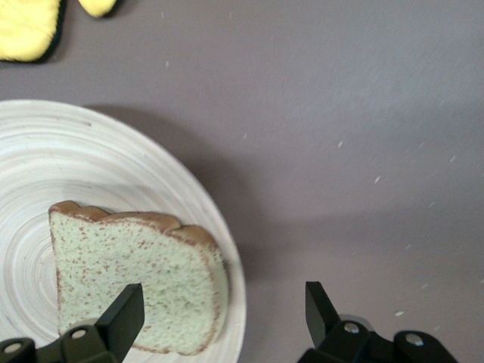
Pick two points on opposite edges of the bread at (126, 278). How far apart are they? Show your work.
True size ≈ 14.1 cm
Edges: (57, 269), (228, 292)
Size in the image = sqrt((228 - 57)^2 + (292 - 269)^2) = 173 px
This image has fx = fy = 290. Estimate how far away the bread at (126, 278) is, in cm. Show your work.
Depth = focal length * true size / size in the image = 290 * 14.1 / 173 = 23.6 cm
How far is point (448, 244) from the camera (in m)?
0.240
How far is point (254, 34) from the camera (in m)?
0.226
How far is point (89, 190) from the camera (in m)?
0.237
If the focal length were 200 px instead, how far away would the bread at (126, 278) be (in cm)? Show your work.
Depth = focal length * true size / size in the image = 200 * 14.1 / 173 = 16.3 cm
